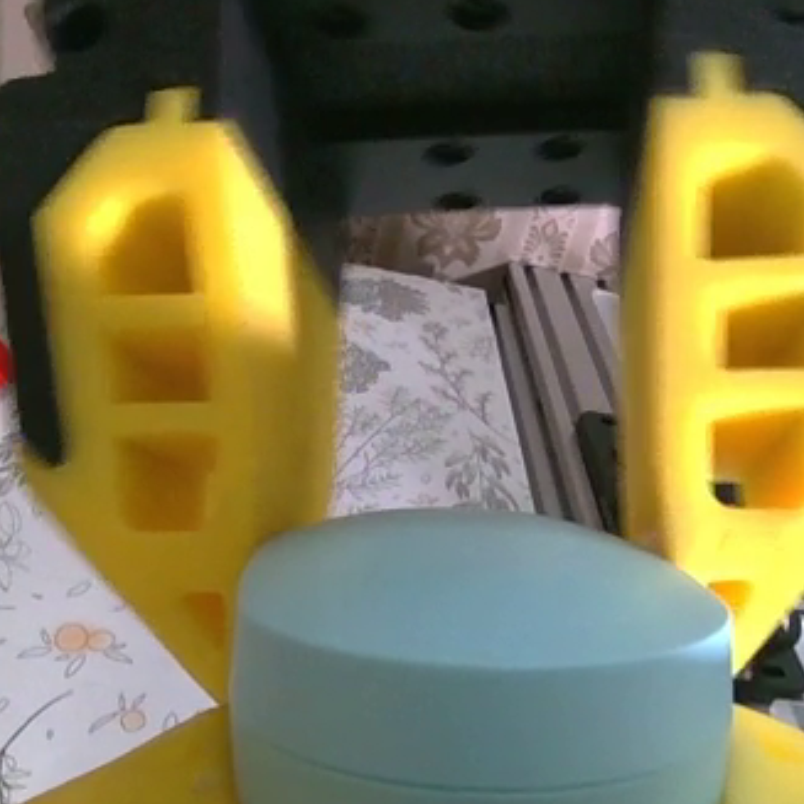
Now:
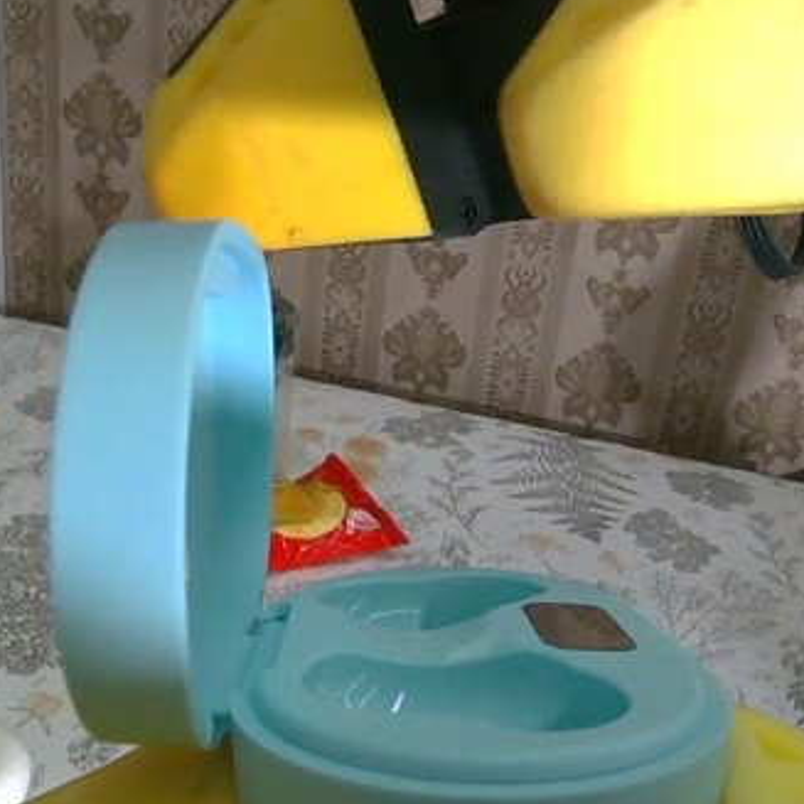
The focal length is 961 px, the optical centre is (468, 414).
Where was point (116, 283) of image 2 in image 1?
moved
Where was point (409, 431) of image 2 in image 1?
hidden
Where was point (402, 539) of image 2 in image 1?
hidden
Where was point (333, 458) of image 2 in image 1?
out of view
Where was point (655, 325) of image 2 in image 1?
hidden
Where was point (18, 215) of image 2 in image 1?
out of view
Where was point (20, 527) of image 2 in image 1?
out of view
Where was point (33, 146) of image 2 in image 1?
out of view
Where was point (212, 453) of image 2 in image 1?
out of view
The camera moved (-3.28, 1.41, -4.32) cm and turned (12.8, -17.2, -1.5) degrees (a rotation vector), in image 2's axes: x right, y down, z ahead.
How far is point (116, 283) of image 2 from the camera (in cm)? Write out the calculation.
Same point in image 1: it moved, so can't triangulate
Estimated depth ≈ 6.0 cm
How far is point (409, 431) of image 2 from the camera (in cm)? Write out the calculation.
Same point in image 1: hidden, so can't triangulate
Estimated depth ≈ 67.6 cm
